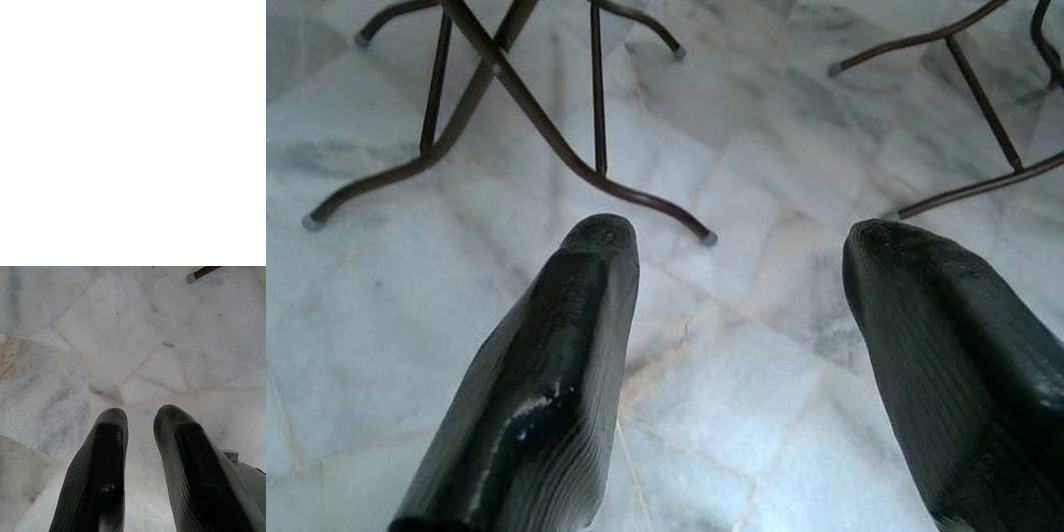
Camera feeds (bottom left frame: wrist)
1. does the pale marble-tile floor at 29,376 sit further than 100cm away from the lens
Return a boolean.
False
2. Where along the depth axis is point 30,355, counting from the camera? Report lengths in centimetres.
70.9cm.
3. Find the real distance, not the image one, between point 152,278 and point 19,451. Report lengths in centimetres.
67.5cm.
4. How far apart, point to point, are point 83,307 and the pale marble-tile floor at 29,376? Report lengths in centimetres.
28.0cm.
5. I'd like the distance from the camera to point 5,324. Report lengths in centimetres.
74.0cm.
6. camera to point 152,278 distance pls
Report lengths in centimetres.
71.0cm.
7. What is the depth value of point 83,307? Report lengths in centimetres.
71.6cm.
